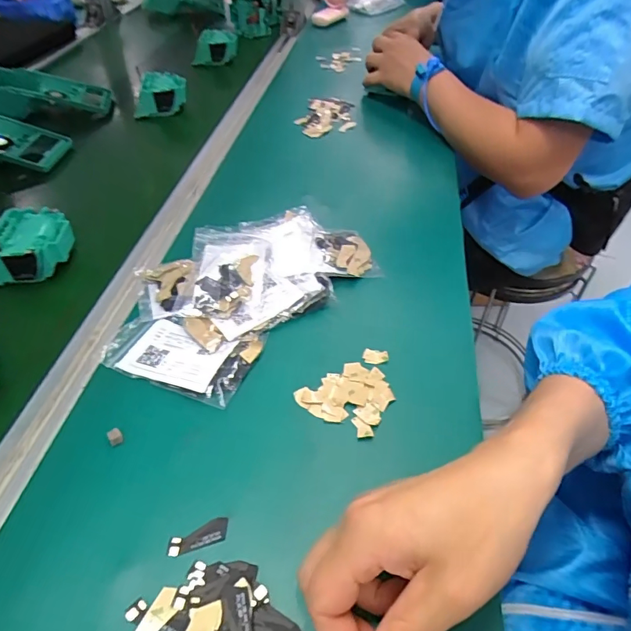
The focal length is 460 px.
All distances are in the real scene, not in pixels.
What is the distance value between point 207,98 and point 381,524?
1.03m

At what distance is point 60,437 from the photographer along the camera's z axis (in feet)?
1.07

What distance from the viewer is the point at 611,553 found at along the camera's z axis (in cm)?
34.0

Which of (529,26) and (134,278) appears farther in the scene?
(529,26)

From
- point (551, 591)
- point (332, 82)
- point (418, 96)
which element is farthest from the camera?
point (332, 82)

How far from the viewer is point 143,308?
40.6 centimetres

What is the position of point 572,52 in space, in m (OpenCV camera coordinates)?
(0.262, -0.268, 0.470)

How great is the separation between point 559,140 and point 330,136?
301mm

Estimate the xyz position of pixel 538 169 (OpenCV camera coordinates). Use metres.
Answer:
(0.262, -0.170, 0.540)

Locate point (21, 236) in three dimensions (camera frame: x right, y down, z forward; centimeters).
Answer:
(-27.3, -7.3, 42.8)

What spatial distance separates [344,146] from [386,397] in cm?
44.6

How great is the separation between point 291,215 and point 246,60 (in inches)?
26.95

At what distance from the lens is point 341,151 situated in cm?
67.2

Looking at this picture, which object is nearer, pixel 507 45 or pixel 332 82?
pixel 507 45

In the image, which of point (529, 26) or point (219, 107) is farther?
point (219, 107)

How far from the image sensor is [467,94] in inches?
24.12

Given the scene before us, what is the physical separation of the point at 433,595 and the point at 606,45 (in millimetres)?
517

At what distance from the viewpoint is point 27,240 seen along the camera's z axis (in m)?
0.42

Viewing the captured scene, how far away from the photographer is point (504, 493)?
8.70 inches

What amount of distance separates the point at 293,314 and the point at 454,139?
1.245ft

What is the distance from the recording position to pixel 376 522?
21.0cm

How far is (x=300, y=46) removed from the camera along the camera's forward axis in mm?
941

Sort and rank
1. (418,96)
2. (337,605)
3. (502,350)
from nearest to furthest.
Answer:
(337,605) → (418,96) → (502,350)
